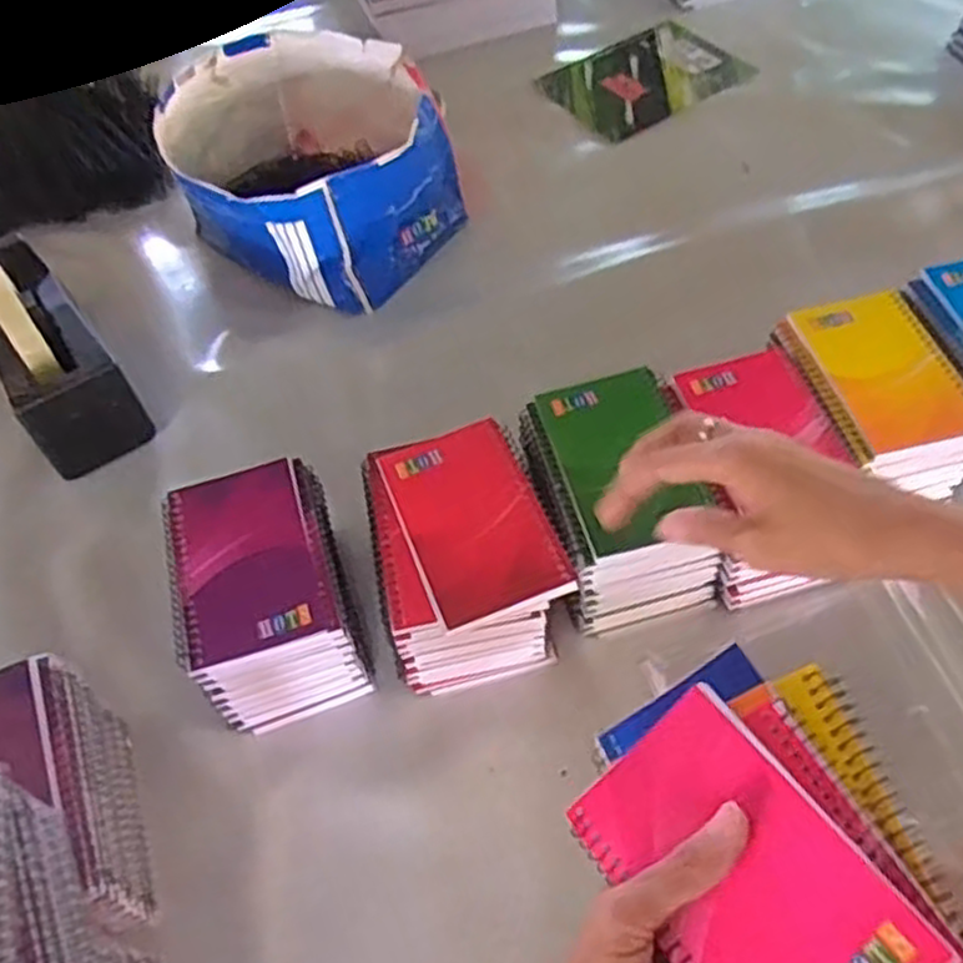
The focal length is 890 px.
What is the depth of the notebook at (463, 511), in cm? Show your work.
Edges: (445, 433), (515, 611)
Physical size ~ 11.6 cm
Size in pixels = sqrt((515 - 445)**2 + (611 - 433)**2) = 191 px
Depth = focal length * physical size / size in pixels = 890 * 11.6 / 191 = 54.1 cm
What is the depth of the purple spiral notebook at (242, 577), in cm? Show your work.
Edges: (219, 477), (268, 648)
Physical size ~ 10.9 cm
Size in pixels = sqrt((268 - 219)**2 + (648 - 477)**2) = 178 px
Depth = focal length * physical size / size in pixels = 890 * 10.9 / 178 = 54.5 cm
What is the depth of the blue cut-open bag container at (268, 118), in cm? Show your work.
Edges: (160, 155), (454, 155)
Physical size ~ 26.2 cm
Size in pixels = 454 - 160 = 294 px
Depth = focal length * physical size / size in pixels = 890 * 26.2 / 294 = 79.3 cm
